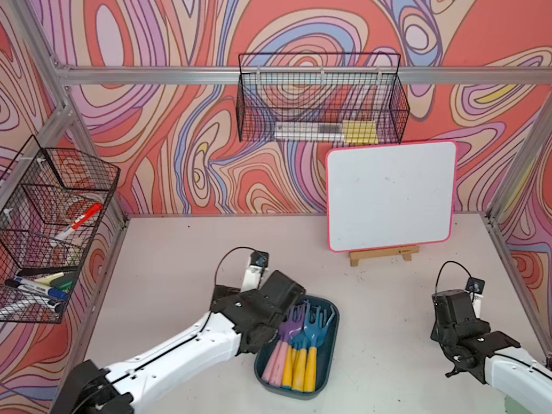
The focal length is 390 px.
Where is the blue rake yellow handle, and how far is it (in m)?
(316, 329), 0.908 m
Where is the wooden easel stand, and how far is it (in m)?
(354, 256), 1.078 m
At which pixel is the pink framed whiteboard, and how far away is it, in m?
(388, 195), 1.036 m
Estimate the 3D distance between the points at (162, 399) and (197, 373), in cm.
5.7
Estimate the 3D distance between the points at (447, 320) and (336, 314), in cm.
29.0
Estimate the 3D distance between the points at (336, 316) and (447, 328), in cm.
29.0
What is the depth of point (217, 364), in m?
0.554
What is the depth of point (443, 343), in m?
0.708
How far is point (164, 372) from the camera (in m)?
0.476
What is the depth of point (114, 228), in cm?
125.1
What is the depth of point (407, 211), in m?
1.049
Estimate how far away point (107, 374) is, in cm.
45.1
